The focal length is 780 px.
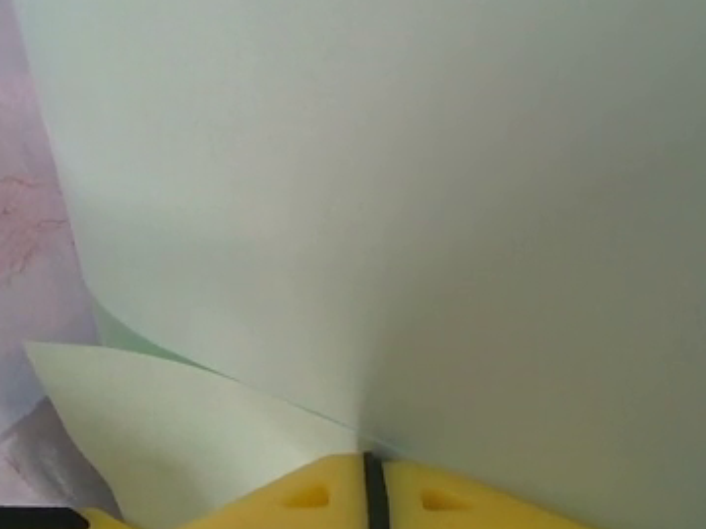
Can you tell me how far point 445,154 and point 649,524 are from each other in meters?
0.038

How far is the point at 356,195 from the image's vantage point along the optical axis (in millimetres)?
76

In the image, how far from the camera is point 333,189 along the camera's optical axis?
7.8cm

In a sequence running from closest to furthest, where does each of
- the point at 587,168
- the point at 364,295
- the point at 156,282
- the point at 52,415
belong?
the point at 587,168 → the point at 364,295 → the point at 156,282 → the point at 52,415

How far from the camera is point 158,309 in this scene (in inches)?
4.51

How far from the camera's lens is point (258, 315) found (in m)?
0.098

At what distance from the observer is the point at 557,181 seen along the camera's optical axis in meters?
0.060

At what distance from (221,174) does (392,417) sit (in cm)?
3.4

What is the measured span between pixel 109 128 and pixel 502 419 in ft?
0.203

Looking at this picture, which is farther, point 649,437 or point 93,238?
point 93,238

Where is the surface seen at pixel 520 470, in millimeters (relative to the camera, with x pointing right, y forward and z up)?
(17, 78, -20)

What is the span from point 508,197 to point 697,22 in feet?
0.069

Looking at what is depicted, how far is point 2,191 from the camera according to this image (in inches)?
5.20

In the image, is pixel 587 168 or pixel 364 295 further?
pixel 364 295

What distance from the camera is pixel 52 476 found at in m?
0.183

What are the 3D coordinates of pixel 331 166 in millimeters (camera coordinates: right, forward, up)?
(-2, 76, 10)

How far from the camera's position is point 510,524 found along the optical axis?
0.073m

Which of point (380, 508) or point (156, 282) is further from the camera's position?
point (156, 282)

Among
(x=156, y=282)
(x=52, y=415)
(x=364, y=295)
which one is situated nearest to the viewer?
(x=364, y=295)

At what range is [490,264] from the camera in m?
0.069

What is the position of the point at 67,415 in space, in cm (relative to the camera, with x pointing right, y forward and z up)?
(-5.6, 15.5, -2.9)

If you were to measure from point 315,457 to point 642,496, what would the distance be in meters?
0.046
